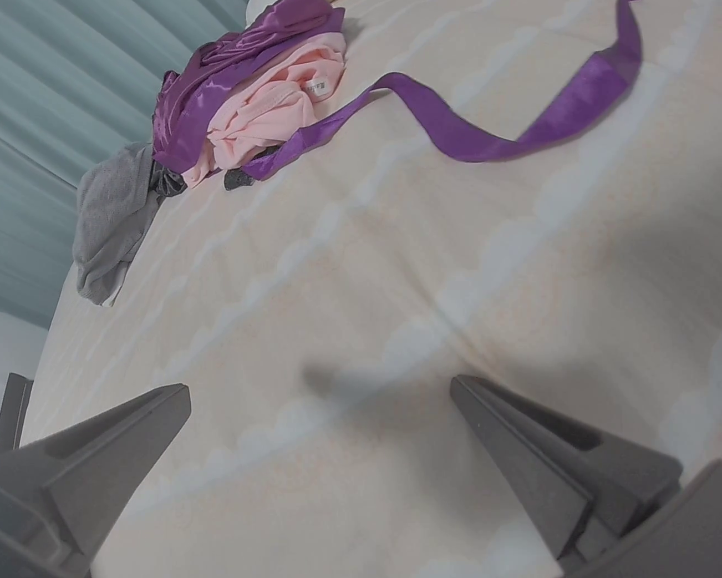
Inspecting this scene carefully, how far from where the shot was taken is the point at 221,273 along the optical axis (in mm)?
187

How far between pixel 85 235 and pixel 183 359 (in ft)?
1.045

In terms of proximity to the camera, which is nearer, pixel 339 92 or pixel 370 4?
pixel 339 92

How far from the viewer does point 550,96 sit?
0.338 ft

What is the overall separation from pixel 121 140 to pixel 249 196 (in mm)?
1528

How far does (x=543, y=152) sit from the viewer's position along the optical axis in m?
0.104

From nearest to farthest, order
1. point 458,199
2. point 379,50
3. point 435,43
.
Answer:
point 458,199
point 435,43
point 379,50

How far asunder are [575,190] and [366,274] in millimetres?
92

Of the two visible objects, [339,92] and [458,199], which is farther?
[339,92]

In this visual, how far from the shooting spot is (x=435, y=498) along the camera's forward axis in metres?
0.083

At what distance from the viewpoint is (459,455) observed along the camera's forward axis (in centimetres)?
8.6

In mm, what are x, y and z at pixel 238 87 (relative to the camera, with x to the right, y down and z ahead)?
(-105, -178, 201)

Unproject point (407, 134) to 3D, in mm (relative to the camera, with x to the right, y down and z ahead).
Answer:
(28, -82, 143)

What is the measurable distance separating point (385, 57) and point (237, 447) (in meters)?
0.273

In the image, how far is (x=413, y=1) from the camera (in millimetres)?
199

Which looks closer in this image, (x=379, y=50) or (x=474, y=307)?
(x=474, y=307)

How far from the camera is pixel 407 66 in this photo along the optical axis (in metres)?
0.161

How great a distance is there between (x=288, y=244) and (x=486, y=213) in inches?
4.19

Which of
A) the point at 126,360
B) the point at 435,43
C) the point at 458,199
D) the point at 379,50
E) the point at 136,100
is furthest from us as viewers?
the point at 136,100

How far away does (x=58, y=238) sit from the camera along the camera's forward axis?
3.870 feet

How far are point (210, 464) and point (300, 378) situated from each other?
0.243 feet

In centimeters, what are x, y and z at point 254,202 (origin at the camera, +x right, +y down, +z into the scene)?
(-8.0, -6.4, 20.1)

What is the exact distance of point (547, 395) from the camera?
81 millimetres
